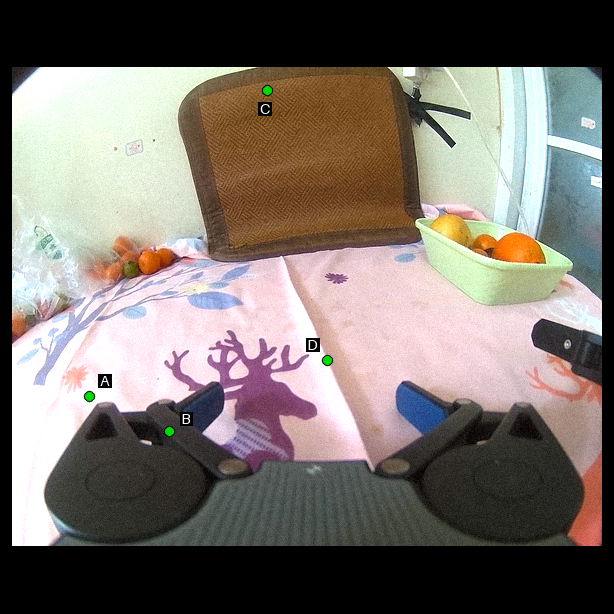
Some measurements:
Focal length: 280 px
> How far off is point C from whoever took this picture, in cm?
31.6 centimetres
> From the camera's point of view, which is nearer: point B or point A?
point B
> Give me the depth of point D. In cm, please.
18.3 centimetres
